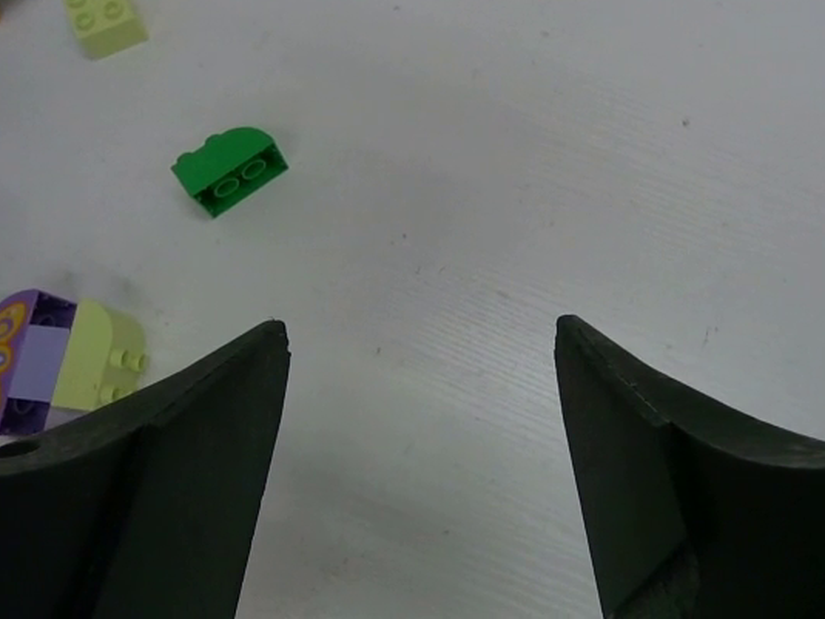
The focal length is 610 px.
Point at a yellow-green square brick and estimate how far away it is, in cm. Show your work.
Position in the image: (105, 23)
Edges: (74, 32), (131, 4)
Size in pixels = √((131 − 74)² + (32 − 4)²) = 64 px
Real size ≈ 3.3 cm
Depth = focal length × real size ÷ size in pixels = 610 × 3.3 ÷ 64 = 31.5 cm
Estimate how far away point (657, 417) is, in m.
0.084
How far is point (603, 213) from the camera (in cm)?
31.3
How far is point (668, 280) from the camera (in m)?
0.303
